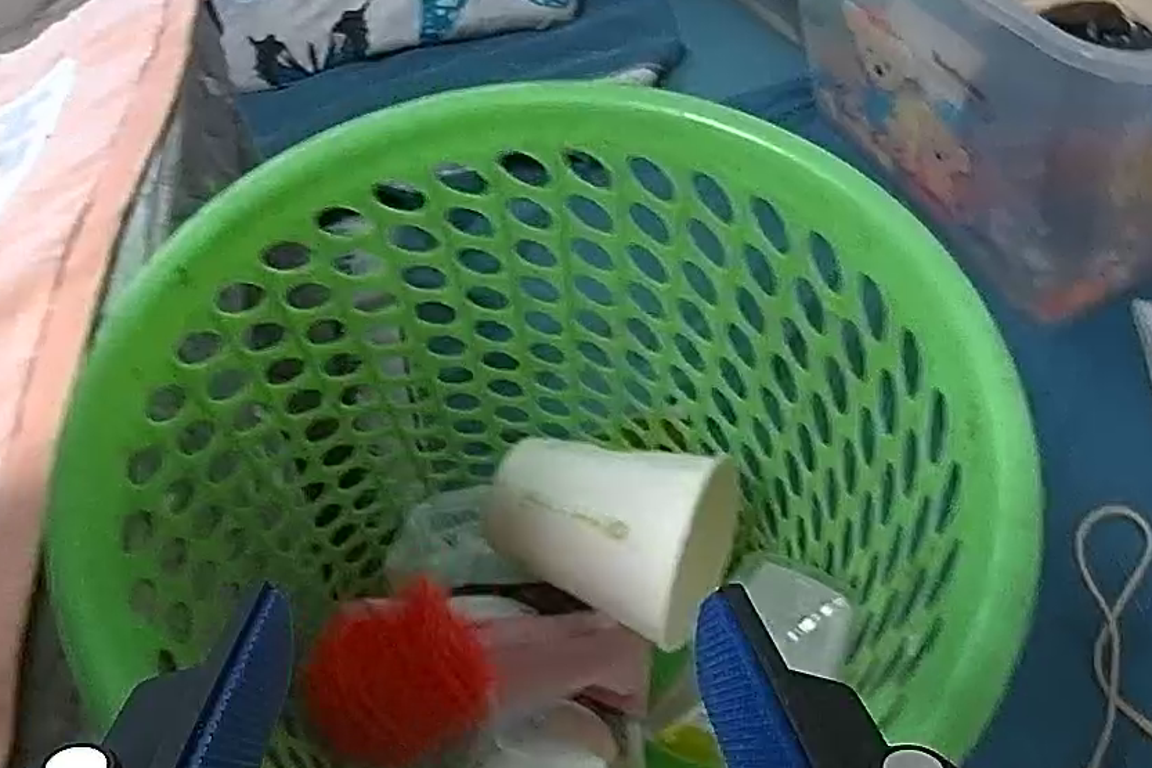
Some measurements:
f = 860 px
Seen from the camera, is the motion left or right when the hand shifts sideways from where the white paper cup is to where the red fuzzy ball is?
(A) left
(B) right

A

Would a left-to-right scan of this photo reach the white paper cup before the red fuzzy ball?
(A) yes
(B) no

B

Treated as a south-up map, would the white paper cup lie to the north of the red fuzzy ball?
(A) no
(B) yes

A

